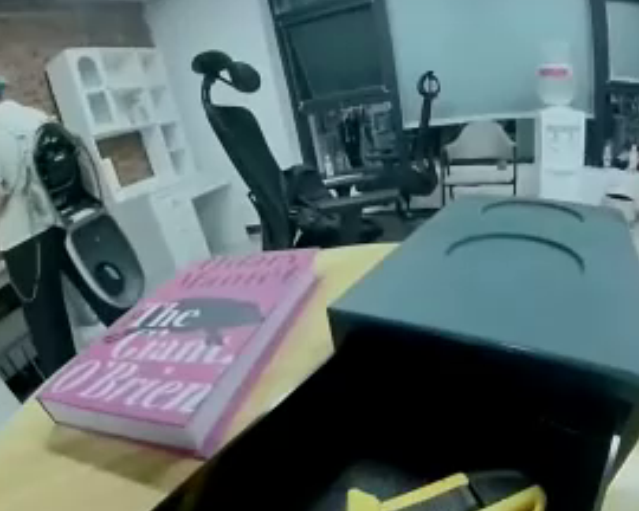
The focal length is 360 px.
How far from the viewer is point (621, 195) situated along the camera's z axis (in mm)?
2336

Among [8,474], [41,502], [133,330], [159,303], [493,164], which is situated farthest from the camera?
[493,164]

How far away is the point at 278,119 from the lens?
3.208m

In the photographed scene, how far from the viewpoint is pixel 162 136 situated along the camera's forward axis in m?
3.027

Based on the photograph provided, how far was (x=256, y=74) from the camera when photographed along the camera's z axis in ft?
4.244

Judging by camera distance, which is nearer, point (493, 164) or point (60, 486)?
point (60, 486)

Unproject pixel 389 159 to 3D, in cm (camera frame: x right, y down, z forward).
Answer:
(61.2, -87.0, 326.8)

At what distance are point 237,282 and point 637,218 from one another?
10.120 ft

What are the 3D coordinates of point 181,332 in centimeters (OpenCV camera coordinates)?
(-10.8, 5.6, 26.4)

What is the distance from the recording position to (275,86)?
311.3 cm

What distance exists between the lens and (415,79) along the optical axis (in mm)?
3007

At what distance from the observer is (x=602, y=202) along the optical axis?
244.1cm

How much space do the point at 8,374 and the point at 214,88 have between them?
2.822 meters

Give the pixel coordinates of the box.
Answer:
(517, 301)

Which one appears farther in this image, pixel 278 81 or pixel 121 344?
pixel 278 81

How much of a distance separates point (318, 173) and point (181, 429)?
4.443 ft

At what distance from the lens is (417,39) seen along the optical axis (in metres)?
2.881

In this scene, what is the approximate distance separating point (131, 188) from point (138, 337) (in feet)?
9.634
